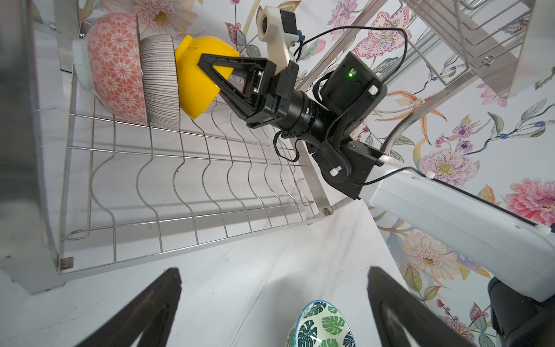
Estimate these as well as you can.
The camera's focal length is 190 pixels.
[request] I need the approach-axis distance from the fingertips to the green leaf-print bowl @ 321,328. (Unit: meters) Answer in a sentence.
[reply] For the fingertips to be even with the green leaf-print bowl @ 321,328, the arm must advance 0.097 m.
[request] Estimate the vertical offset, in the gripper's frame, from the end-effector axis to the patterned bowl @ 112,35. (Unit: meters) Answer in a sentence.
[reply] For the arm to point straight at the patterned bowl @ 112,35, its up/down shift in gripper coordinates is 0.111 m up.
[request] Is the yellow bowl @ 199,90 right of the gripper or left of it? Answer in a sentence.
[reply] Relative to the end effector, the yellow bowl @ 199,90 falls on the left.
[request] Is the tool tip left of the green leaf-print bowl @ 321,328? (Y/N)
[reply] Y
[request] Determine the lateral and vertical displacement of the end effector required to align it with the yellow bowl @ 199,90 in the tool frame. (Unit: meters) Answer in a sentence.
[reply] To center the yellow bowl @ 199,90 on the tool axis, the gripper moves 0.088 m left and 0.062 m up.
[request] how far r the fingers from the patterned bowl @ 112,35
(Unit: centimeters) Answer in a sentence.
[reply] The patterned bowl @ 112,35 is located 24.5 cm from the end effector's fingertips.
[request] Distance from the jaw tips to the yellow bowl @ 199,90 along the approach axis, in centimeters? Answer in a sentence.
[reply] The remaining forward travel before the fingers are even with the yellow bowl @ 199,90 is 18.0 cm.
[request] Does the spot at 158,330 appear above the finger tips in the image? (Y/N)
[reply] N.
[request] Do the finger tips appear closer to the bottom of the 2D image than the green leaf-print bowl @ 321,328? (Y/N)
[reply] N.
